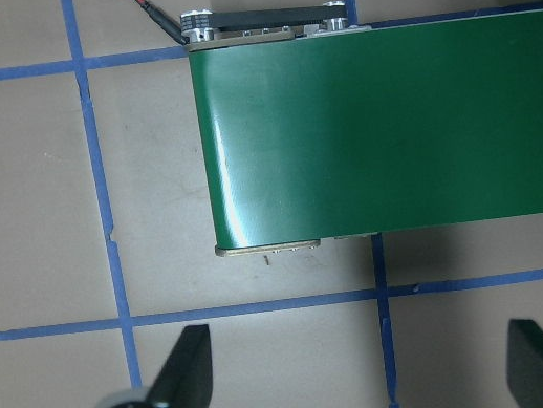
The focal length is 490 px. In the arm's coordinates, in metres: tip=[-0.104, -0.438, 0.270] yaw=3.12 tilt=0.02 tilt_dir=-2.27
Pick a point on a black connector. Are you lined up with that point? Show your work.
Black connector: at (171, 27)
Spot straight below the gripper: (333, 208)
Offset right in the picture ≈ -0.132 m
Offset up in the picture ≈ 0.146 m
Picture right, in the arm's axes = (cos(yaw), sin(yaw)) = (cos(3.12), sin(3.12)) = (-1.000, 0.022)
Picture up, in the arm's axes = (-sin(yaw), cos(yaw)) = (-0.022, -1.000)
Move = offset right × picture right + offset up × picture up = -0.132 × (-1.000, 0.022) + 0.146 × (-0.022, -1.000) = (0.129, -0.149) m
Target = tip + move = (-0.104, -0.438) + (0.129, -0.149) = (0.025, -0.587) m
Distance to move = √(0.129² + (-0.149)²) = 0.197 m
Lined up (within 0.02 m)? 0.197 ≥ 0.02, so no
